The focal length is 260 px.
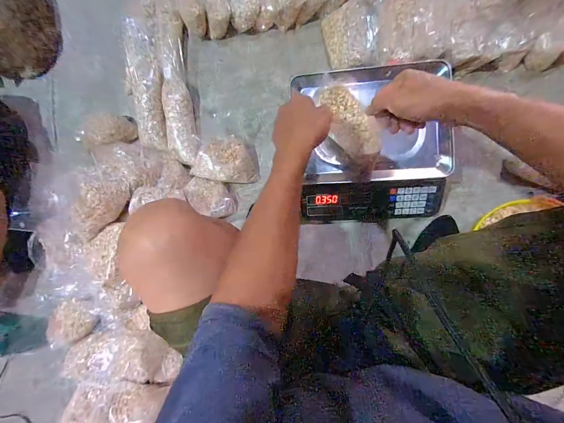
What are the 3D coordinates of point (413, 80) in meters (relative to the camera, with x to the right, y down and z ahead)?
(0.165, -0.164, 0.331)

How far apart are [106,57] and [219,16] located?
0.44 meters

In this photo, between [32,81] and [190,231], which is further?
[32,81]

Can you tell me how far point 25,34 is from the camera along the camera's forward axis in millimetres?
787

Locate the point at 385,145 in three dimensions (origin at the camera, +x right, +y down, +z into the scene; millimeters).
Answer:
(223, -143, 568)

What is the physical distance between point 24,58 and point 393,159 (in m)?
1.10

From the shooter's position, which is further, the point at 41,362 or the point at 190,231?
the point at 41,362

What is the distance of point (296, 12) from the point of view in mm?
667

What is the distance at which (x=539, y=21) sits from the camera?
0.54m

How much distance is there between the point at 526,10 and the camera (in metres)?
0.53

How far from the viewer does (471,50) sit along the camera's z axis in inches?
22.53

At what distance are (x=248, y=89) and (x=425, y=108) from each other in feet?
1.75

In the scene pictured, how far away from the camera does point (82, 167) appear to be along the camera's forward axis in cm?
65.1

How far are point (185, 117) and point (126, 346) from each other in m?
0.61

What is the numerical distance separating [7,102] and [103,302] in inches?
27.73

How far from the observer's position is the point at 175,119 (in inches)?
27.73

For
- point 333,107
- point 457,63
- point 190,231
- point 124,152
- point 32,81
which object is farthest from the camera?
point 32,81

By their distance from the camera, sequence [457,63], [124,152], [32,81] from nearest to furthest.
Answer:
1. [457,63]
2. [124,152]
3. [32,81]

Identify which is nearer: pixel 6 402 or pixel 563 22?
pixel 563 22

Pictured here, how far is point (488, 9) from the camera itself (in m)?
0.54

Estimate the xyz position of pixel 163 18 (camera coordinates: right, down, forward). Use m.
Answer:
(-0.324, -0.530, 0.727)

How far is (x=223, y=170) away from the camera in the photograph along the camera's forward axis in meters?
0.66

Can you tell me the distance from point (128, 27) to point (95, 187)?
44.3cm
